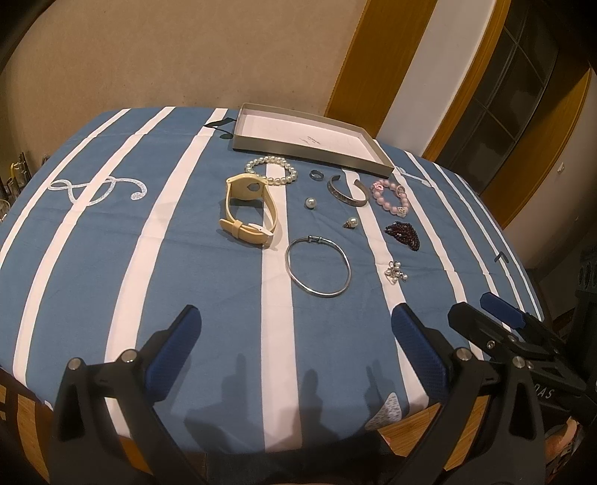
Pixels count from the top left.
| the spot at (303, 249) depth value | 24.5 centimeters |
| camera proximity the spot at (243, 108) vs the spot at (218, 254) | the spot at (218, 254) |
| nearer to lens (the spot at (465, 227) / the spot at (328, 268)) | the spot at (328, 268) |
| farthest of the spot at (205, 126) and the spot at (379, 302) | the spot at (205, 126) |
